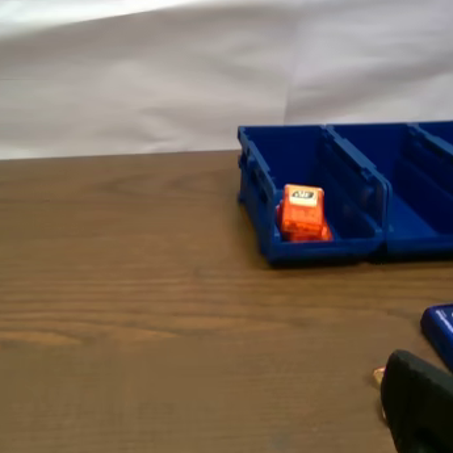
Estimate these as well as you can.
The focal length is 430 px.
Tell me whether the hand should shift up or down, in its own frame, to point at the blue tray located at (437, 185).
Down.
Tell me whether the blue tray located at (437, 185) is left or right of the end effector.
Right.
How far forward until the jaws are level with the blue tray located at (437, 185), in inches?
13.5 inches.
